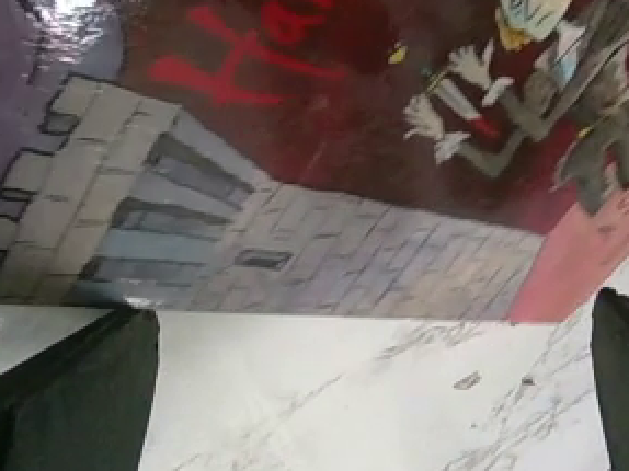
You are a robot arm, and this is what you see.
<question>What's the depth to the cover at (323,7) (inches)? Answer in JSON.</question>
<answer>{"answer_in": 4.6}</answer>
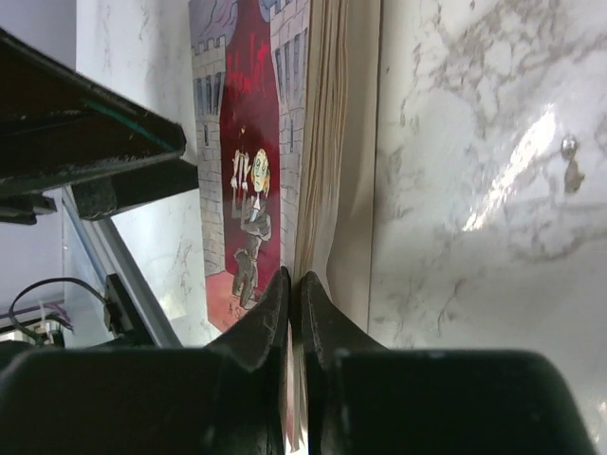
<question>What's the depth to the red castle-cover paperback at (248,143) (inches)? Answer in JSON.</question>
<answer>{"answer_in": 6.8}</answer>
